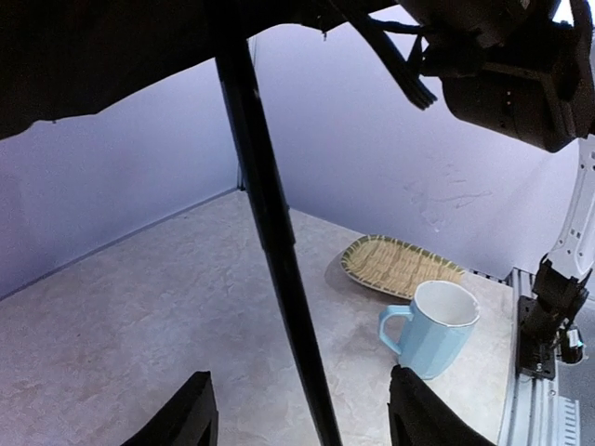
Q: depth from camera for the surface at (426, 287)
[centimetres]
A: 36.8 centimeters
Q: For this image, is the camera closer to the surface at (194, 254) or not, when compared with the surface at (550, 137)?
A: no
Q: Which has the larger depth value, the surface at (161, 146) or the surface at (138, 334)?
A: the surface at (161, 146)
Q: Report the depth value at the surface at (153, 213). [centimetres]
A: 68.8 centimeters
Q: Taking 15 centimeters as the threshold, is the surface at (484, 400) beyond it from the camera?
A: yes
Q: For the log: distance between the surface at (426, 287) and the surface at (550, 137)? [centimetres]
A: 27.8 centimeters
